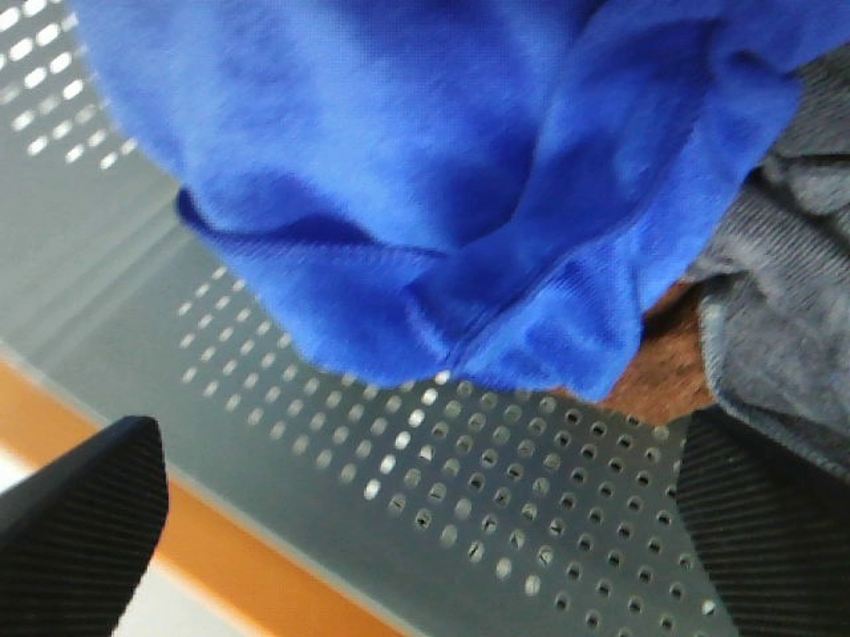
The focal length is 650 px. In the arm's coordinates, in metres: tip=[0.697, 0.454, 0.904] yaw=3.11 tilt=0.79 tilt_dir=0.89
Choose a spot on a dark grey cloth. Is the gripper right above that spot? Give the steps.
Dark grey cloth: pixel (785, 291)
Where the gripper would land: (603, 178)
Gap right in the image ~ 0.053 m
Gap up in the image ~ -0.026 m
Image right, in the arm's axes = (cos(yaw), sin(yaw)) = (cos(3.11), sin(3.11)) = (-1.000, 0.032)
Image up, in the arm's axes = (-sin(yaw), cos(yaw)) = (-0.032, -1.000)
Move = gap right * image right + gap up * image up = 0.053 * (-1.000, 0.032) + (-0.026) * (-0.032, -1.000) = (-0.052, 0.028) m
New position = tip + move = (0.697, 0.454) + (-0.052, 0.028) = (0.645, 0.482) m
Length of the move = sqrt((-0.052)**2 + 0.028**2) = 0.059 m
Lined up (within 0.02 m)? 0.059 >= 0.02, so no
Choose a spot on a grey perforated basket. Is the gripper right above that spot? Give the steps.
Grey perforated basket: pixel (531, 519)
Where the gripper would land: (603, 178)
Gap right in the image ~ 0.024 m (as if seen from straight overhead; perspective puts the point's pixel left of the landing spot)
Gap up in the image ~ -0.114 m
Image right, in the arm's axes = (cos(yaw), sin(yaw)) = (cos(3.11), sin(3.11)) = (-1.000, 0.032)
Image up, in the arm's axes = (-sin(yaw), cos(yaw)) = (-0.032, -1.000)
Move = gap right * image right + gap up * image up = 0.024 * (-1.000, 0.032) + (-0.114) * (-0.032, -1.000) = (-0.020, 0.115) m
New position = tip + move = (0.697, 0.454) + (-0.020, 0.115) = (0.677, 0.569) m
Length of the move = sqrt((-0.020)**2 + 0.115**2) = 0.117 m
Lined up (within 0.02 m)? 0.117 >= 0.02, so no
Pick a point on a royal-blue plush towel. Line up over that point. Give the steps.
Royal-blue plush towel: pixel (399, 173)
Where the gripper would land: (603, 178)
Gap right in the image ~ -0.059 m
Gap up in the image ~ -0.028 m
Image right, in the arm's axes = (cos(yaw), sin(yaw)) = (cos(3.11), sin(3.11)) = (-1.000, 0.032)
Image up, in the arm's axes = (-sin(yaw), cos(yaw)) = (-0.032, -1.000)
Move = gap right * image right + gap up * image up = -0.059 * (-1.000, 0.032) + (-0.028) * (-0.032, -1.000) = (0.060, 0.026) m
New position = tip + move = (0.697, 0.454) + (0.060, 0.026) = (0.757, 0.480) m
Length of the move = sqrt(0.060**2 + 0.026**2) = 0.065 m
Already lined up (within 0.02 m)? 0.065 >= 0.02, so no
